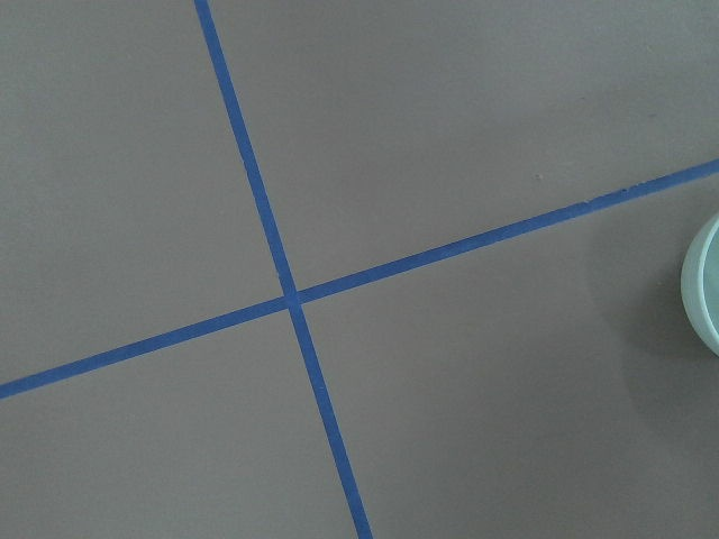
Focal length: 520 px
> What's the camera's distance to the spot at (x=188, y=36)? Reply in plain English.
The depth is 40.1 cm.
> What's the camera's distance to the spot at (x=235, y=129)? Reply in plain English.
The depth is 39.7 cm.
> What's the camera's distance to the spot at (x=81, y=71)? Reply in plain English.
The depth is 39.9 cm.
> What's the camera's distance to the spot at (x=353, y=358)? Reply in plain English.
The depth is 38.7 cm.
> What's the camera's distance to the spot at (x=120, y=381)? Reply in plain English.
The depth is 38.4 cm.
